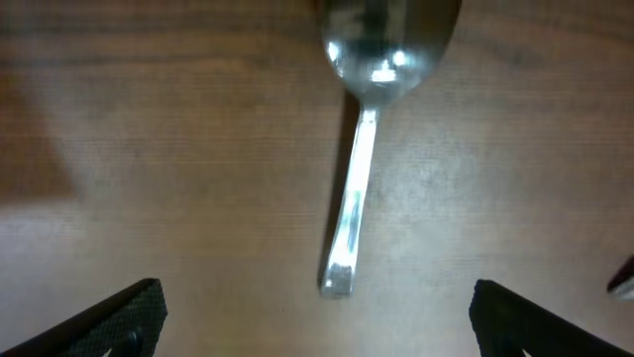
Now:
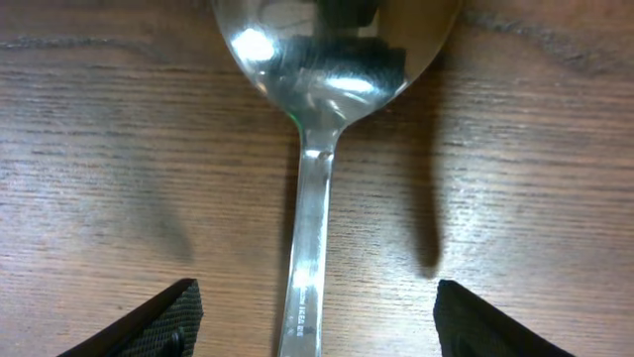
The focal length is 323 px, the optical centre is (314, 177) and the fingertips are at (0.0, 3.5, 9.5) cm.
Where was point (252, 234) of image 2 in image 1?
[313, 181]
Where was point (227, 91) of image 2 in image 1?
[306, 84]
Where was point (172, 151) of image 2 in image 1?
[266, 126]
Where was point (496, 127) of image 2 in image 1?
[471, 99]
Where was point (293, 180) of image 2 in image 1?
[346, 141]
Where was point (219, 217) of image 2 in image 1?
[290, 170]
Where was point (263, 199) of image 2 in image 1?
[322, 155]
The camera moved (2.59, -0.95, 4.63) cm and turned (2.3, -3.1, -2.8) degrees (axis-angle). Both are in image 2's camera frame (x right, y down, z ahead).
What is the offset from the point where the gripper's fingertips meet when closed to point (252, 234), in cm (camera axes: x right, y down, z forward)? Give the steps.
In image 1: (313, 181)
Lens distortion: small
Corrected for the turn = (313, 181) rotated by (-2.3, 3.1, 2.8) degrees = (330, 194)
Parallax in x = 330 − 252 = 78 px
Pixels from centre = 330 − 314 = 16 px
Depth = (focal length × move right − pixels from centre × move ahead) ÷ parallax = (323 × 2.59 − 16 × 4.63) ÷ 78 = (836.57 − 74.08) ÷ 78 = 762.49 ÷ 78 = 9.8 cm
Right of the camera = (x − centre x) × depth ÷ focal length = (252 − 314) × 9.8 ÷ 323 = -1.9 cm
Down from the camera = (y − centre y) × depth ÷ focal length = (234 − 177) × 9.8 ÷ 323 = 1.7 cm
Offset = (right, down, depth) − fingertips = (-1.9, 1.7, 9.8) − (0.0, 3.5, 9.5) = (-1.9, -1.8, 0.3) cm
Between the fingers? maybe
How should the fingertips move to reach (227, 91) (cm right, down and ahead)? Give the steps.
In image 1: (306, 84)
Lens distortion: small
Corrected for the turn = (306, 84) rotated by (-2.3, 3.1, 2.8) degrees = (328, 98)
Parallax in x = 328 − 227 = 101 px
Pixels from centre = 328 − 314 = 14 px
Depth = (focal length × move right − pixels from centre × move ahead) ÷ parallax = (323 × 2.59 − 14 × 4.63) ÷ 101 = (836.57 − 64.82) ÷ 101 = 771.75 ÷ 101 = 7.6 cm
Right of the camera = (x − centre x) × depth ÷ focal length = (227 − 314) × 7.6 ÷ 323 = -2.0 cm
Down from the camera = (y − centre y) × depth ÷ focal length = (91 − 177) × 7.6 ÷ 323 = -2.0 cm
Offset = (right, down, depth) − fingertips = (-2.0, -2.0, 7.6) − (0.0, 3.5, 9.5) = (-2.0, -5.5, -1.9) cm
Between the fingers? no
